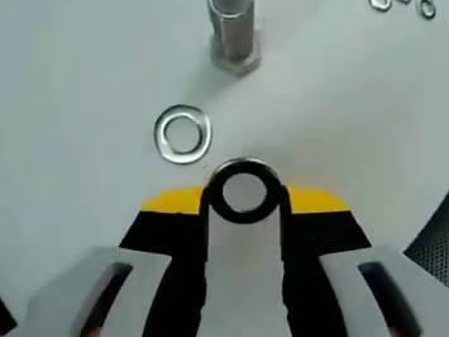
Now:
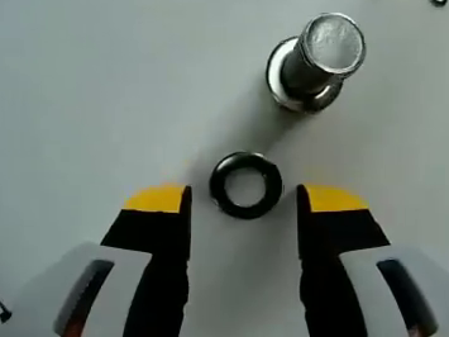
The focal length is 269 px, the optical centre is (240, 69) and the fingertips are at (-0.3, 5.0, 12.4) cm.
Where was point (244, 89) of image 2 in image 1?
[192, 53]
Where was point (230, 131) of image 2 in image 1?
[175, 86]
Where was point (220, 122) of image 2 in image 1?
[168, 78]
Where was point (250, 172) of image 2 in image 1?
[186, 122]
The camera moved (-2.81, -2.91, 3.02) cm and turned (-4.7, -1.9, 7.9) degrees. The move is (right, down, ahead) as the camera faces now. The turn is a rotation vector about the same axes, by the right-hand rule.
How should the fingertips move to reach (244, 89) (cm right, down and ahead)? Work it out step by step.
Same point in image 1: (192, 53)
Lens distortion: small
With the camera's turn undone = (192, 53) rotated by (4.7, 1.9, -7.9) degrees = (198, 37)
Parallax in y = 37 - 89 = -52 px
Pixels from centre = 37 - 69 = -32 px
Depth = (focal length · move down - pixels from centre · move ahead) / parallax = (269 · (-2.91) - (-32) · 3.02) / (-52) = (-782.79 - (-96.64)) / (-52) = -686.15 / (-52) = 13.2 cm
Right of the camera = (x - centre x) · depth / focal length = (244 - 240) · 13.2 / 269 = 0.2 cm
Down from the camera = (y - centre y) · depth / focal length = (89 - 69) · 13.2 / 269 = 1.0 cm
Offset = (right, down, depth) - fingertips = (0.2, 1.0, 13.2) - (-0.3, 5.0, 12.4) = (0.5, -4.0, 0.8) cm
Between the fingers? no
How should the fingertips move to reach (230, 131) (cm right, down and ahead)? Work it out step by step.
Same point in image 1: (175, 86)
Lens distortion: small
With the camera's turn undone = (175, 86) rotated by (4.7, 1.9, -7.9) degrees = (186, 72)
Parallax in y = 72 - 131 = -59 px
Pixels from centre = 72 - 69 = 3 px
Depth = (focal length · move down - pixels from centre · move ahead) / parallax = (269 · (-2.91) - 3 · 3.02) / (-59) = (-782.79 - 9.06) / (-59) = -791.85 / (-59) = 13.4 cm
Right of the camera = (x - centre x) · depth / focal length = (230 - 240) · 13.4 / 269 = -0.5 cm
Down from the camera = (y - centre y) · depth / focal length = (131 - 69) · 13.4 / 269 = 3.1 cm
Offset = (right, down, depth) - fingertips = (-0.5, 3.1, 13.4) - (-0.3, 5.0, 12.4) = (-0.2, -1.9, 1.0) cm
Between the fingers? no
